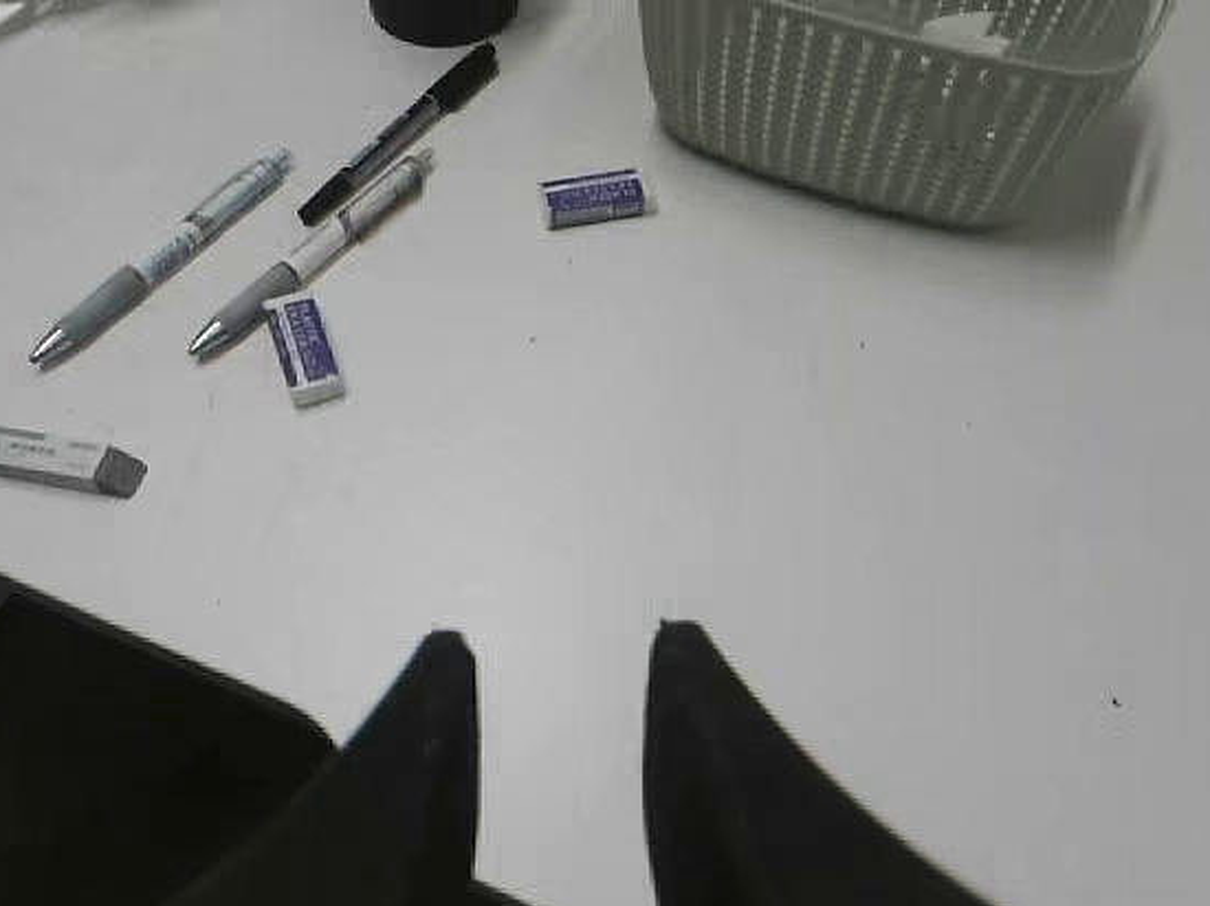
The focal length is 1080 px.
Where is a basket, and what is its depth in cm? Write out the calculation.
Pixel: (936, 111)
Edges: (661, 113), (1098, 113)
Size in the image = 1098 − 661 = 437 px
True size ≈ 17.5 cm
Distance = focal length × true size ÷ size in the image = 1080 × 17.5 ÷ 437 = 43.2 cm
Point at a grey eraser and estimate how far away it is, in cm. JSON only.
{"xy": [47, 460], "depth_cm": 38.0}
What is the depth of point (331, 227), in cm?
45.0
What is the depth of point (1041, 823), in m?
0.325
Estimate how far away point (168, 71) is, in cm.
51.4
